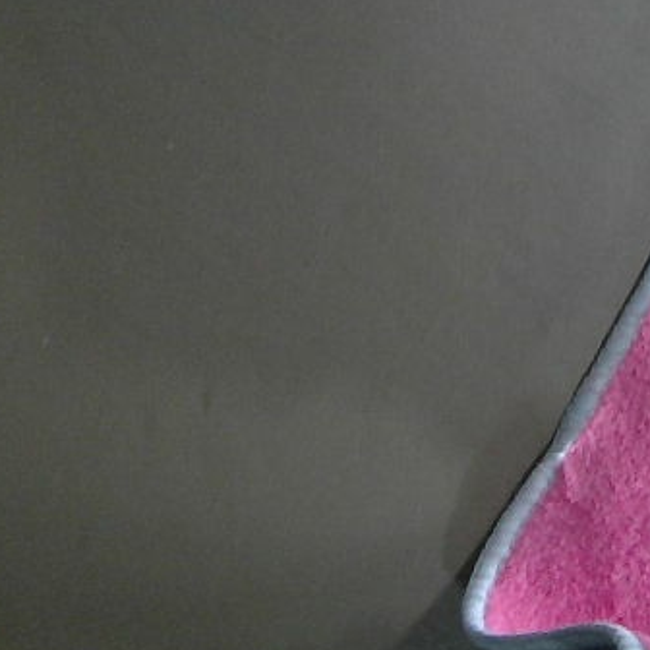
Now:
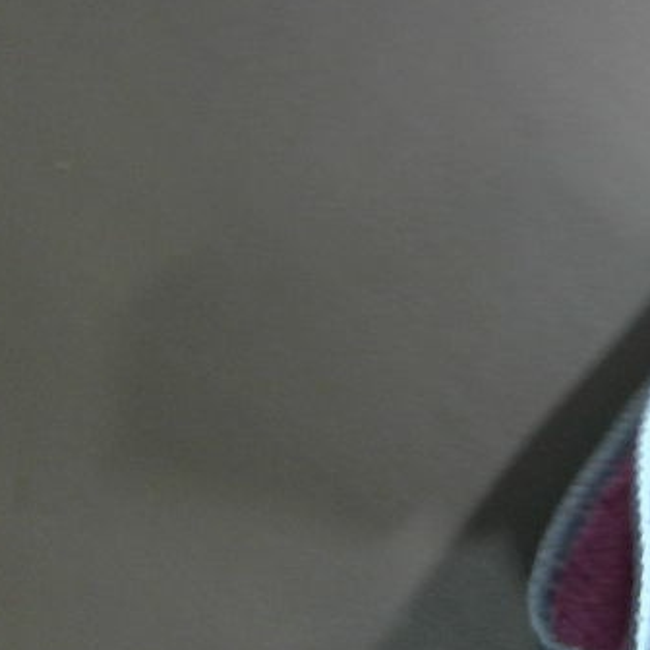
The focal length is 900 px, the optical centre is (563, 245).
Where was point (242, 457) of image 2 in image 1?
[359, 334]
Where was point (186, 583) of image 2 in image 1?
[342, 435]
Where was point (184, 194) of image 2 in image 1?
[264, 146]
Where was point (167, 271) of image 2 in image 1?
[267, 208]
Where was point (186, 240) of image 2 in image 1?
[275, 181]
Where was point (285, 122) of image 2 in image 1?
[325, 74]
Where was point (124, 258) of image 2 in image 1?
[232, 205]
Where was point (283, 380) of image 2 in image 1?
[374, 270]
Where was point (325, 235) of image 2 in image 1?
[378, 153]
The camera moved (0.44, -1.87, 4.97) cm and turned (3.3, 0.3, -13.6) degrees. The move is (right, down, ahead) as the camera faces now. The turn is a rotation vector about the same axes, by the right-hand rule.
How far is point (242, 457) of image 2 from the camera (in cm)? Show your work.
Same point in image 1: (359, 334)
Lens distortion: small
Without the rotation = (359, 334) rotated by (-3.3, -0.3, 13.6) degrees = (331, 335)
Shift in y = 335 − 457 = -122 px
Pixels from centre = 335 − 245 = 90 px
Depth = (focal length × move down − pixels from centre × move ahead) ÷ shift = (900 × (-1.87) − 90 × 4.97) ÷ (-122) = (-1683 − 447.3) ÷ (-122) = -2130.3 ÷ (-122) = 17.5 cm
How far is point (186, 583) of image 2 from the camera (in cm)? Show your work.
Same point in image 1: (342, 435)
Lens distortion: small
Without the rotation = (342, 435) rotated by (-3.3, -0.3, 13.6) degrees = (289, 431)
Shift in y = 431 − 583 = -152 px
Pixels from centre = 431 − 245 = 186 px
Depth = (focal length × move down − pixels from centre × move ahead) ÷ shift = (900 × (-1.87) − 186 × 4.97) ÷ (-152) = (-1683 − 924.42) ÷ (-152) = -2607.42 ÷ (-152) = 17.2 cm
